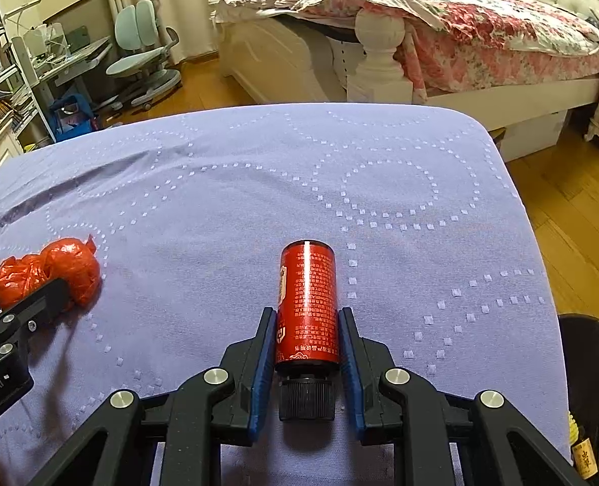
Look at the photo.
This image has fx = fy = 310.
The estimated depth of point [392, 296] from the camera is 13.0 centimeters.
Of point [260, 174] and point [402, 346], the camera is closer to point [402, 346].
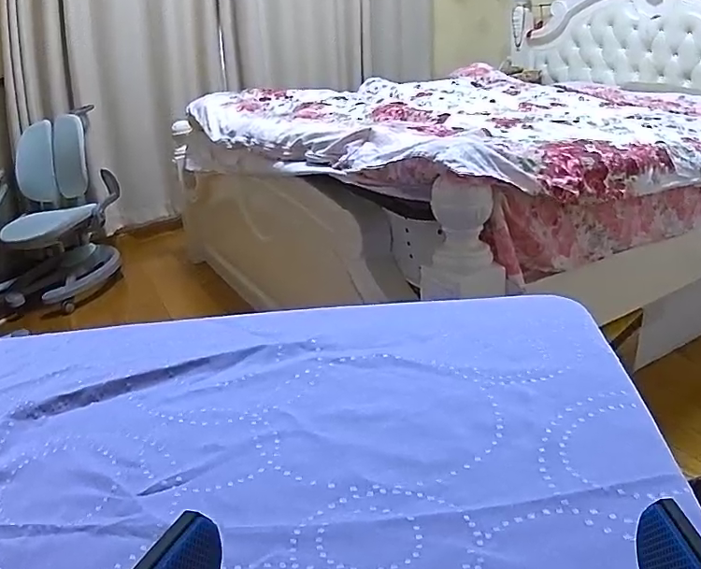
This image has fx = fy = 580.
The estimated depth of point [23, 146] from the camera is 227.5 centimeters.
Of point [185, 483] and point [253, 554], the camera is closer to point [253, 554].
